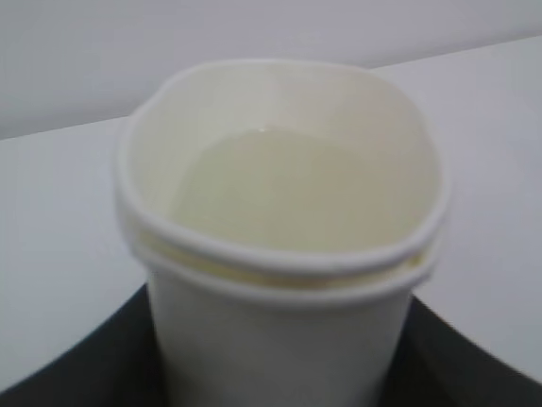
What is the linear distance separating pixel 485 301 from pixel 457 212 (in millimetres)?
68

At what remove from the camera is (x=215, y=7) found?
1.200 ft

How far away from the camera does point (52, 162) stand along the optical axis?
0.29m

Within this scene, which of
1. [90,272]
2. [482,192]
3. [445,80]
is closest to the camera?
[90,272]

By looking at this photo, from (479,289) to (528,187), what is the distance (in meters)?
0.11

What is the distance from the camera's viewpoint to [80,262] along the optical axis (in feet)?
0.73

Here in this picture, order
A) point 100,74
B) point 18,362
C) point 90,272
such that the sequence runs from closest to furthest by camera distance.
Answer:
1. point 18,362
2. point 90,272
3. point 100,74

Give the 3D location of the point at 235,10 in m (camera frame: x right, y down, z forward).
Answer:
(-0.029, -0.159, 0.376)

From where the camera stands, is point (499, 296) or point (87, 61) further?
point (87, 61)

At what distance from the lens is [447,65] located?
478 millimetres

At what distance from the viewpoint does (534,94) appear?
426 millimetres

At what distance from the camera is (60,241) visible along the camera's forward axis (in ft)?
0.77

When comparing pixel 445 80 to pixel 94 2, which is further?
pixel 445 80

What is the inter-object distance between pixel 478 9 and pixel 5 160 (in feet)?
1.61

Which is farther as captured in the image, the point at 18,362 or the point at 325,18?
the point at 325,18

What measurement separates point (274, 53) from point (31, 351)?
1.051 feet

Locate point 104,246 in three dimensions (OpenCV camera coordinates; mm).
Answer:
(-84, 22, 234)

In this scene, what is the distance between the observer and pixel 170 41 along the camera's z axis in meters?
0.36

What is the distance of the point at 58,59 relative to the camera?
33.3 centimetres

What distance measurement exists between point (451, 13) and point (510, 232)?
0.33 metres

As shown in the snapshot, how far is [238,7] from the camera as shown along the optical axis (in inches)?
14.76

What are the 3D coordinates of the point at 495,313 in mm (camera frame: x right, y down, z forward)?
(100, 49, 213)

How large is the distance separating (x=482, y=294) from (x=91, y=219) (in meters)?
0.20
